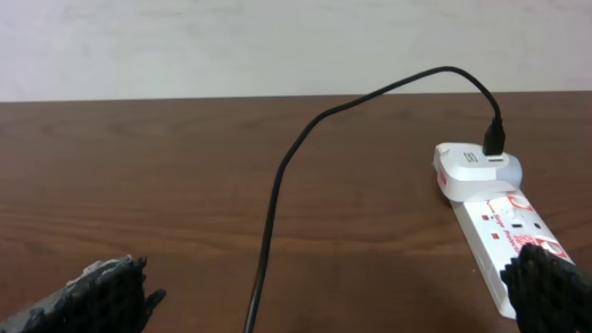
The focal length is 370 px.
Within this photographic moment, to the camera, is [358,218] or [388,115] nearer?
[358,218]

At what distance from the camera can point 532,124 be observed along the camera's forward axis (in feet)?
1.58

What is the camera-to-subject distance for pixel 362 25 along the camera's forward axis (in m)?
0.56

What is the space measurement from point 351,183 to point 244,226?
12.4 centimetres

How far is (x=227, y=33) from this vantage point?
0.58 m

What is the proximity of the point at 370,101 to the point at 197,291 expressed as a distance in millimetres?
394

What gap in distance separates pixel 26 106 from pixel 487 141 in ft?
2.38

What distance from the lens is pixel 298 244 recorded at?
335mm

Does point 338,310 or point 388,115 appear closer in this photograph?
point 338,310

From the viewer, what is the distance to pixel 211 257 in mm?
331

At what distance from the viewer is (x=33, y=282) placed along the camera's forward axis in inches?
12.77

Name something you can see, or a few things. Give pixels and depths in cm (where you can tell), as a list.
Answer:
- white adapter (470,165): 31.8 cm
- charger cable (277,186)
- socket (503,222): 30.0 cm

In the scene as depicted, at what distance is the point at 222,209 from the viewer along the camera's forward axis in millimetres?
385

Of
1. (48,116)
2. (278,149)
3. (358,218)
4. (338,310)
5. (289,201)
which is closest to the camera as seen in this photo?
(338,310)

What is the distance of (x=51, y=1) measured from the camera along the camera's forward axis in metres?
0.58

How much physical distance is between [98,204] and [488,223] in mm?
389

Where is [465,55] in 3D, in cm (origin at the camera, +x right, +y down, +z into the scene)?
(27.1, -17.9, 56.8)

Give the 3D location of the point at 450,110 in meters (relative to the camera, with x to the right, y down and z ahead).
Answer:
(0.231, -0.083, 0.534)
